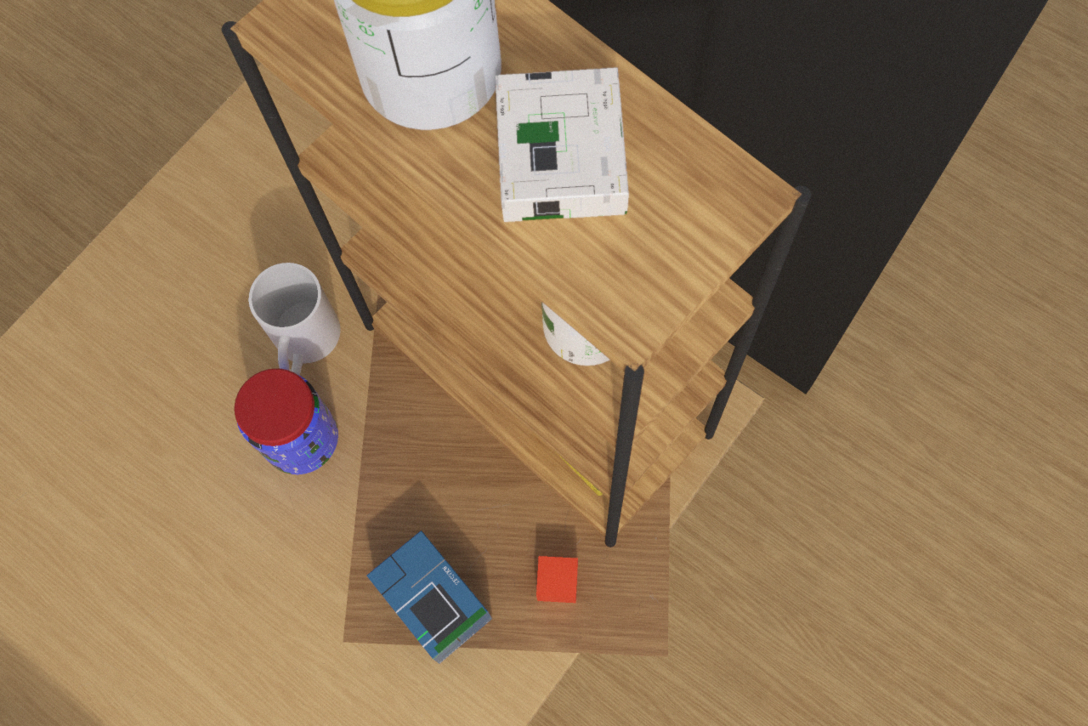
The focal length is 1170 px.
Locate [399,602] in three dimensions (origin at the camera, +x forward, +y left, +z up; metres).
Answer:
(1.110, 0.136, -0.226)

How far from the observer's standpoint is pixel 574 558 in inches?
44.88

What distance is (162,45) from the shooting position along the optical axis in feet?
7.845

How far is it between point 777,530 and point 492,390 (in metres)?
1.124

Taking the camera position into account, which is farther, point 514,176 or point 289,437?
point 289,437

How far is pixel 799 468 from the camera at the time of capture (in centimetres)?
206.8

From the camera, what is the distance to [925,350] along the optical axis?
213.3cm

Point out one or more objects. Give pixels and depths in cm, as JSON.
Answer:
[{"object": "jar", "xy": [286, 421], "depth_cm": 110.8}, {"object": "mug", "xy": [291, 305], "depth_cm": 127.0}]

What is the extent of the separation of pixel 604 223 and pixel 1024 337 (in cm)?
165.9

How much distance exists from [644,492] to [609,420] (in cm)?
35.3

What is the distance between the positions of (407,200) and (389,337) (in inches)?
14.02

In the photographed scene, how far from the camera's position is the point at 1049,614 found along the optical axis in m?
1.975

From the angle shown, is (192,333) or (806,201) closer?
(806,201)

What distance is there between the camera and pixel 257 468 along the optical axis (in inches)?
47.96

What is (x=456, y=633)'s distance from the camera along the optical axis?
1.099 m

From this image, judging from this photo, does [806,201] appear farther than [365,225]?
No

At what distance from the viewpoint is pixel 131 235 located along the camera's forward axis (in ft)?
4.296

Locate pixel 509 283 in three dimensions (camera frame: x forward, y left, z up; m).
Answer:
(0.882, 0.026, 0.060)
